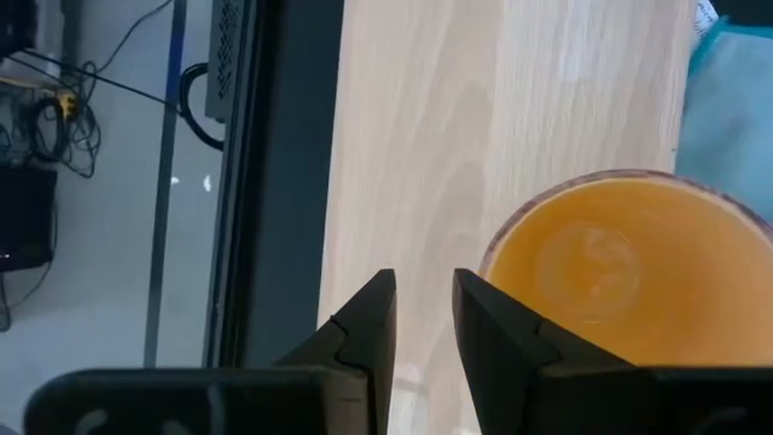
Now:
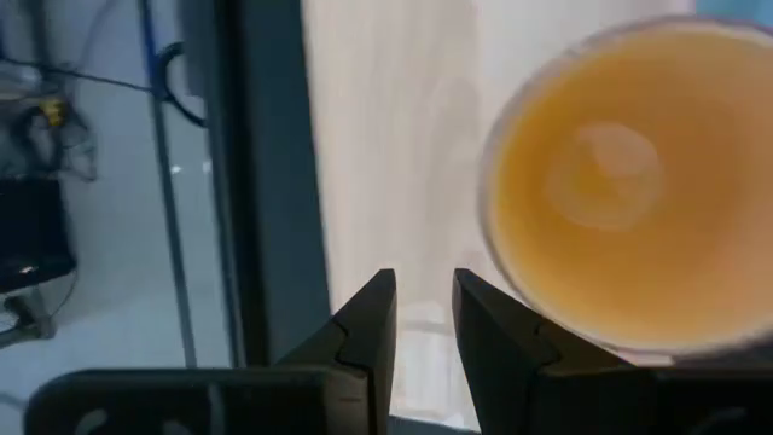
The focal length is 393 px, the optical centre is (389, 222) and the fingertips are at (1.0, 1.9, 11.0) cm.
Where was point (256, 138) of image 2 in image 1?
[269, 173]
